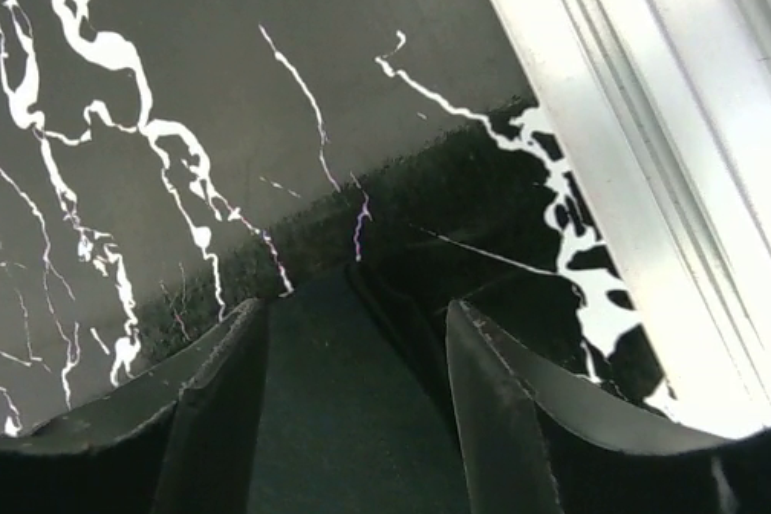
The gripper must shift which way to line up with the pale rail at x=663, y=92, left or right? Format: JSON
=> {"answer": "right"}
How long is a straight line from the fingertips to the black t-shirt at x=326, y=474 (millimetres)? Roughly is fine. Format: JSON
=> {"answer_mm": 62}
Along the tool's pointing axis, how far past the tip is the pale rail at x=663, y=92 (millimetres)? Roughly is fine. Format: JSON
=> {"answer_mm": 32}
